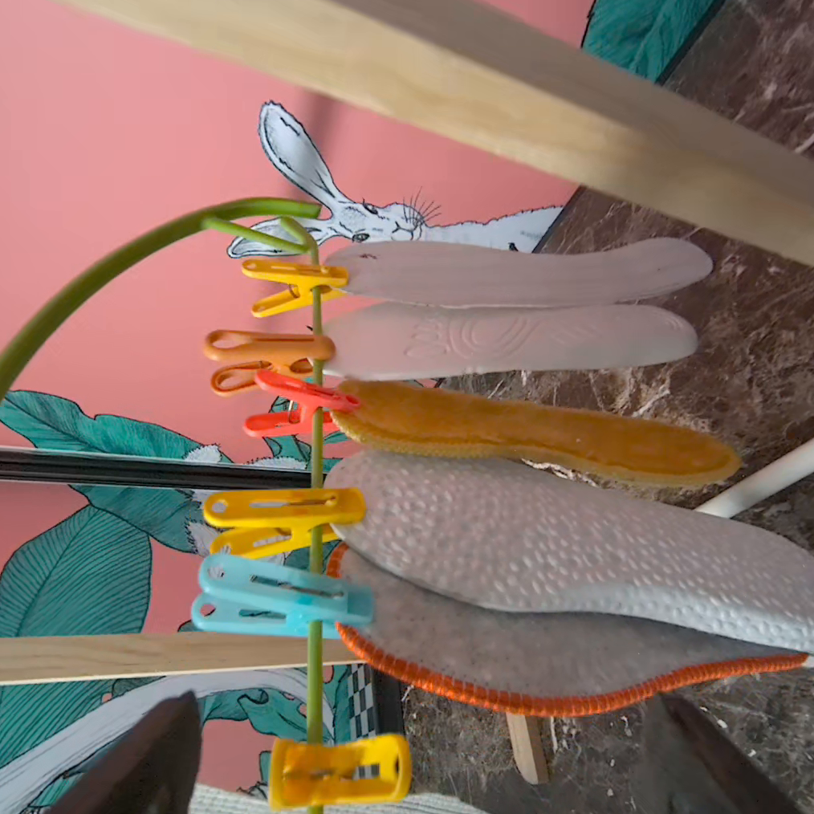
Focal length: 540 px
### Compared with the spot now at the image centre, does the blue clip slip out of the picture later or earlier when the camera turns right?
Earlier

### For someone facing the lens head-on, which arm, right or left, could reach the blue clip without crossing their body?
Right

